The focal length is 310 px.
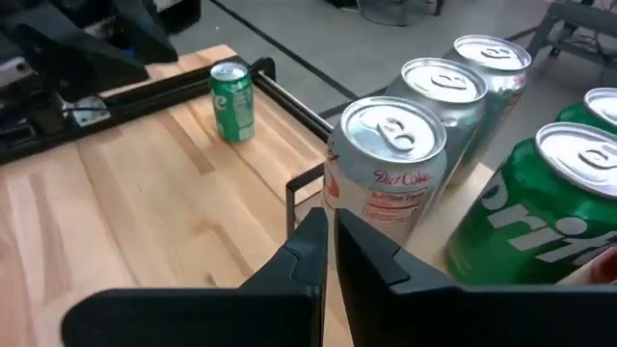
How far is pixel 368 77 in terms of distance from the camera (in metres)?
2.289

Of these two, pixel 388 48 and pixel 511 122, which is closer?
pixel 511 122

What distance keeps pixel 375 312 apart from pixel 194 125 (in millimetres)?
572

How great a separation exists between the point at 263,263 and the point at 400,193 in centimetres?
27.8

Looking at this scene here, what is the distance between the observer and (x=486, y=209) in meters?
0.189

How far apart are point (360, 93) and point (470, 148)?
6.447 ft

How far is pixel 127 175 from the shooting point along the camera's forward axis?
1.599 ft

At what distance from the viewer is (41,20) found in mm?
189

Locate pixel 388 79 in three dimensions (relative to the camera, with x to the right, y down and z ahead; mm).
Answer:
(602, -670, 2290)

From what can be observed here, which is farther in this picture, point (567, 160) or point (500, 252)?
point (500, 252)

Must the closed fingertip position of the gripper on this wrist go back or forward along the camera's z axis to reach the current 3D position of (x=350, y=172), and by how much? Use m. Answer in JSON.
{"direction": "forward", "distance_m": 0.053}

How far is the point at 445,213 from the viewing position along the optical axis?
0.279m

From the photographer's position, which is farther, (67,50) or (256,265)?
(256,265)

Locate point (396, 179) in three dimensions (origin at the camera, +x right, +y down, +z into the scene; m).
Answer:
(0.045, 0.004, 0.156)

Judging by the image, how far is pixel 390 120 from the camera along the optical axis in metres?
0.168

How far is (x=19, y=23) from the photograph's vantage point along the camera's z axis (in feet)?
0.601

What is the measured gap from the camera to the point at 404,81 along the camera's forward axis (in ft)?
0.651

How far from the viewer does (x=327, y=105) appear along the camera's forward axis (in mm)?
2029

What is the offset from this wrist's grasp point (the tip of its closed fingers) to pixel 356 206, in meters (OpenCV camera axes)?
(0.017, 0.001, 0.066)

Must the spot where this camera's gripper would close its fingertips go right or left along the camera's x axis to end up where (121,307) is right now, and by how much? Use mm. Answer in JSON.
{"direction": "left", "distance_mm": 31}

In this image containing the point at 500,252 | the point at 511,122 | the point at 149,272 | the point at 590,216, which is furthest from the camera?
the point at 511,122

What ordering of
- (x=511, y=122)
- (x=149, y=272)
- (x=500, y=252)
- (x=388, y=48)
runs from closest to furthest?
1. (x=500, y=252)
2. (x=149, y=272)
3. (x=511, y=122)
4. (x=388, y=48)

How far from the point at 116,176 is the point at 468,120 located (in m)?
0.494

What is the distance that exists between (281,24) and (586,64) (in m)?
2.592

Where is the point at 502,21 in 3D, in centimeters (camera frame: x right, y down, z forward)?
(198.6, -151.2, 314.1)

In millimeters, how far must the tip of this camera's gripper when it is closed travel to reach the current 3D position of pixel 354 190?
62

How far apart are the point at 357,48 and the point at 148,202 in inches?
97.71
